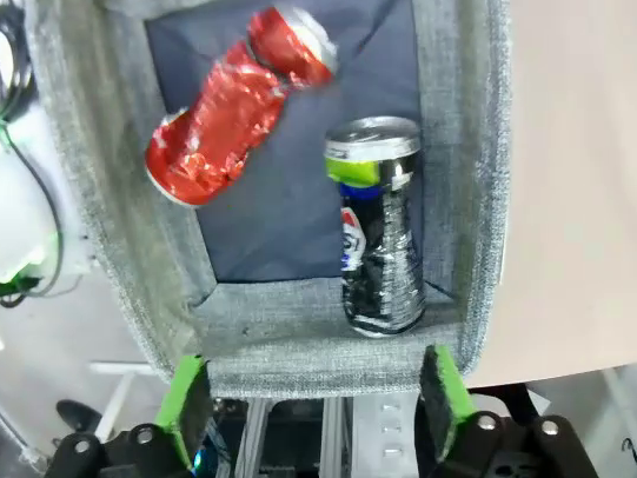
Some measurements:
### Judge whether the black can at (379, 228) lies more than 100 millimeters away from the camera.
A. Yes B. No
A

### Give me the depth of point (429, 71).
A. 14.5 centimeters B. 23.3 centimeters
B

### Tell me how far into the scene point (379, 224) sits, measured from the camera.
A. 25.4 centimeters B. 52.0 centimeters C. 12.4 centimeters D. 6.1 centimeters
A

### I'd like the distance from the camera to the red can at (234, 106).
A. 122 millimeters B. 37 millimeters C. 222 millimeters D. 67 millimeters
C

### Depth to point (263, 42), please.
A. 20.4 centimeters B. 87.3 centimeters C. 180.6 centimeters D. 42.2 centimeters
A

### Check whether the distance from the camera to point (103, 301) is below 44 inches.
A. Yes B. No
B

